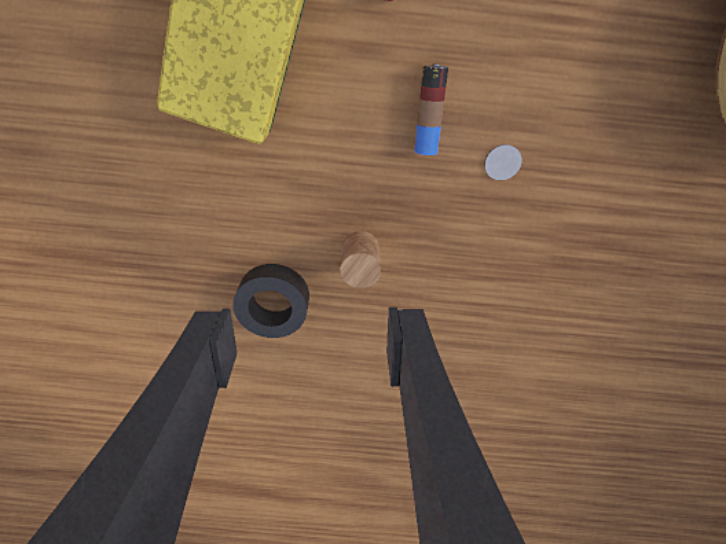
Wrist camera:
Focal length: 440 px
* **lens-to-cylinder at [360, 260] distance (mm):** 280
* **distance from camera to the battery at [431, 109] (mm):** 250
* **nearer to lens (the sponge at [230, 30] / pixel [510, 105]):** sponge at [230, 30]
* **the coin at [502, 162] compared to pixel [523, 502], nearer:** coin at [502, 162]
* **pixel [278, 529] depth value (mm):** 488
* **farther object (pixel [667, 443] | pixel [601, 142]):** pixel [667, 443]
* **dist the coin at [502, 162] to the sponge at [230, 30] (mm):** 178
